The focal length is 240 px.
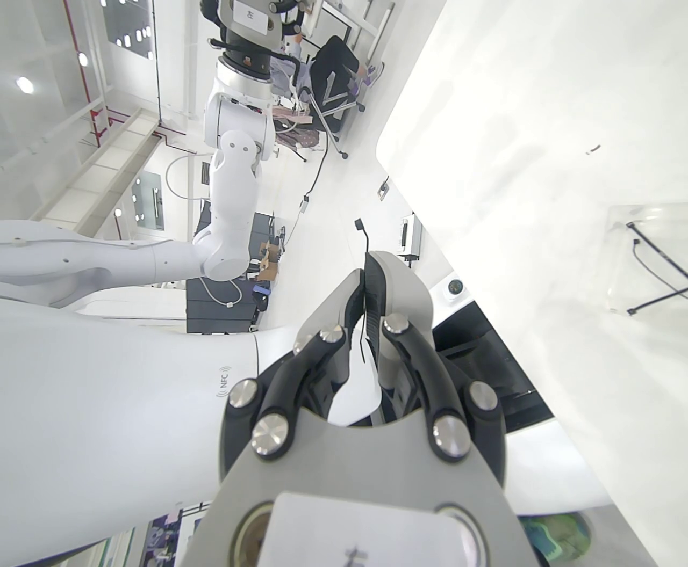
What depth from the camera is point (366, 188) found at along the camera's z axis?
6.932 feet

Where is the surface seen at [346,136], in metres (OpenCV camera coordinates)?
(-0.204, -1.438, 2.664)

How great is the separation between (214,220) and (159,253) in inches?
4.72

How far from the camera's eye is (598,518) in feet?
2.12

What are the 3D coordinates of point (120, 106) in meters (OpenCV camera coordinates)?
(-5.315, -3.464, 5.198)

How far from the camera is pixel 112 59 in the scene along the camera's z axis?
182.97 inches

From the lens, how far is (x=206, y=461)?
0.27 meters

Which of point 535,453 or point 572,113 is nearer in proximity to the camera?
point 572,113

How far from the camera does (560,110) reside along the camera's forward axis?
0.942 feet

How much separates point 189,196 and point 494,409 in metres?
6.77

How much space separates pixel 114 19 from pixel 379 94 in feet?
19.50

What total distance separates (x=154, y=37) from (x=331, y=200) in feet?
17.58

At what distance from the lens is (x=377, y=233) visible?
6.156 feet

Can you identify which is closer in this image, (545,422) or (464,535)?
(464,535)

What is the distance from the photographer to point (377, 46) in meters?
2.28

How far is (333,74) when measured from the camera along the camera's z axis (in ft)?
7.07

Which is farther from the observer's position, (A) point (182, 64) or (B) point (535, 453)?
(A) point (182, 64)
